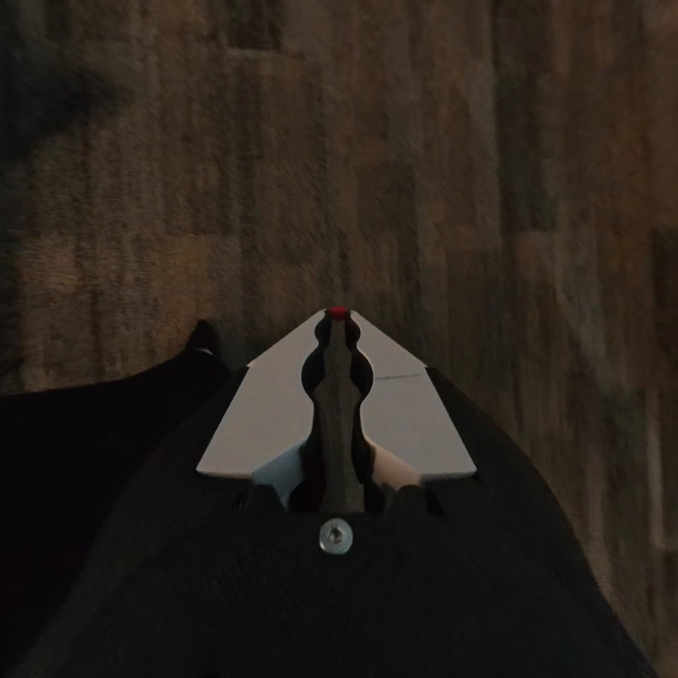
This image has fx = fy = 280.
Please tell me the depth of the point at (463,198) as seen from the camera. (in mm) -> The point at (463,198) sits about 830 millimetres away.
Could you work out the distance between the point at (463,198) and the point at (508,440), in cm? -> 93.0 centimetres or so.
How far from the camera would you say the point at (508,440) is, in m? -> Roughly 0.072 metres from the viewpoint.
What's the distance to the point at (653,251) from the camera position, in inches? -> The depth is 34.7 inches.
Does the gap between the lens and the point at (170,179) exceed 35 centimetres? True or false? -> true
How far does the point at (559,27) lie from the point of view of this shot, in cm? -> Maybe 85.7 centimetres.
